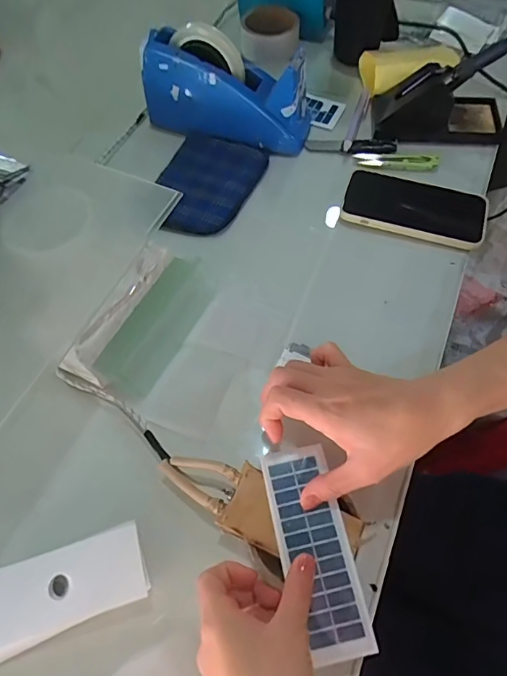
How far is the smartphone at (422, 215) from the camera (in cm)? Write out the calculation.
Edge pixels: (345, 193), (486, 225)
Actual size parallel to the image plane ≈ 16.8 cm
Size in the image = √((486 - 345)² + (225 - 193)²) = 145 px
Focal length ≈ 460 px
Distance = focal length × actual size / size in the image = 460 × 16.8 / 145 = 53.3 cm
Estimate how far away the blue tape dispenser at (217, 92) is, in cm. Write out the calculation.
Edge pixels: (141, 68), (306, 102)
Actual size parallel to the image plane ≈ 20.9 cm
Size in the image = √((306 - 141)² + (102 - 68)²) = 168 px
Distance = focal length × actual size / size in the image = 460 × 20.9 / 168 = 57.2 cm
